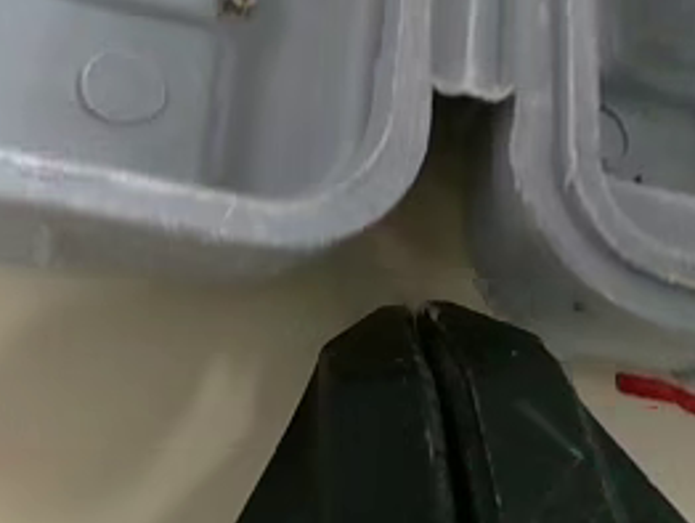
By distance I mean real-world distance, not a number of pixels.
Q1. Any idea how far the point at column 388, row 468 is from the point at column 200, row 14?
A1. Approximately 4.9 cm

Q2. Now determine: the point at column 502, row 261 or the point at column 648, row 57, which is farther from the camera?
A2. The point at column 648, row 57

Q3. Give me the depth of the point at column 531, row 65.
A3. Approximately 8.5 cm

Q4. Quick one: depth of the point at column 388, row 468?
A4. Approximately 7.1 cm

